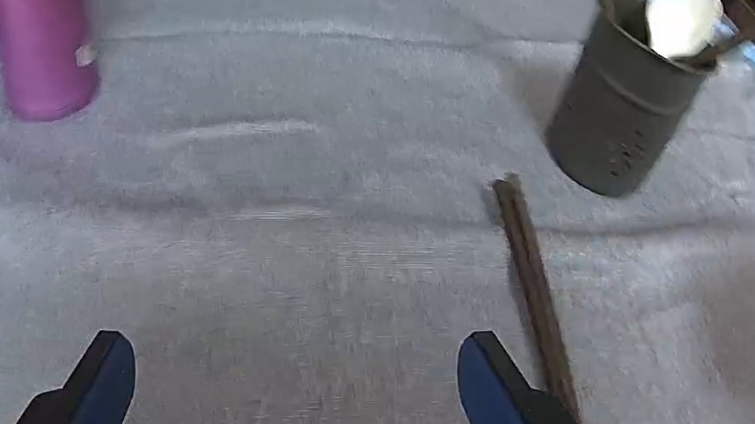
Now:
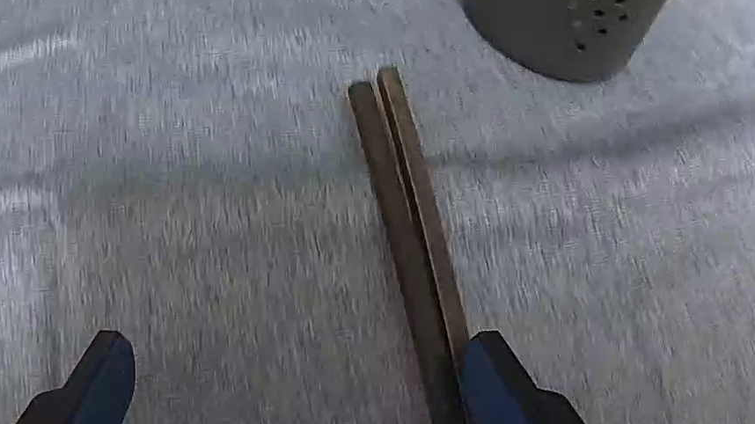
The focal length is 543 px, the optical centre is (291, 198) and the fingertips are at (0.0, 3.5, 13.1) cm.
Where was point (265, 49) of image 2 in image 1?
[437, 156]
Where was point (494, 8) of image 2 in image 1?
[566, 148]
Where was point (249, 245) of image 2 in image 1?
[441, 256]
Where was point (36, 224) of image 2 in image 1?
[318, 228]
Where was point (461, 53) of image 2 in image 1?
[546, 175]
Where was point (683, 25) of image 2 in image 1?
[680, 167]
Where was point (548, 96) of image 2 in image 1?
[594, 202]
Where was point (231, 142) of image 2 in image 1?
[425, 203]
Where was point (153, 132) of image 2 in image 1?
[379, 190]
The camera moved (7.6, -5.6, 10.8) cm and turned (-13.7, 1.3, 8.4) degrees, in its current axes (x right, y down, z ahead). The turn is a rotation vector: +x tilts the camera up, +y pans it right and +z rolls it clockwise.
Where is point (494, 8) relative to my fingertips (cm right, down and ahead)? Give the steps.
Same point in image 1: (566, 148)
Lens distortion: too large to triangulate
Depth: about 16.9 cm
Right of the camera: about 7.0 cm
Down from the camera: about -6.5 cm
From the fingertips = (right, down, depth) - fingertips = (7.0, -6.5, 16.9) - (0.0, 3.5, 13.1) = (7.0, -10.0, 3.8) cm
Between the fingers? no
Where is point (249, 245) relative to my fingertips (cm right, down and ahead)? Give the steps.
Same point in image 1: (441, 256)
Lens distortion: small
Corrected for the turn = (441, 256) rotated by (13.7, -1.3, -8.4) degrees = (426, 104)
Shift in x = 426 - 249 = 177 px
Pixels from centre = 426 - 291 = 135 px
Depth = (focal length * move right - pixels from centre * move ahead) / shift = (543 * 7.6 - 135 * 10.8) / 177 = (4126.8 - 1458) / 177 = 2668.8 / 177 = 15.1 cm
Right of the camera = (x - centre x) * depth / focal length = (249 - 291) * 15.1 / 543 = -1.2 cm
Down from the camera = (y - centre y) * depth / focal length = (245 - 198) * 15.1 / 543 = 1.3 cm
From the fingertips = (right, down, depth) - fingertips = (-1.2, 1.3, 15.1) - (0.0, 3.5, 13.1) = (-1.2, -2.2, 2.0) cm
Between the fingers? no
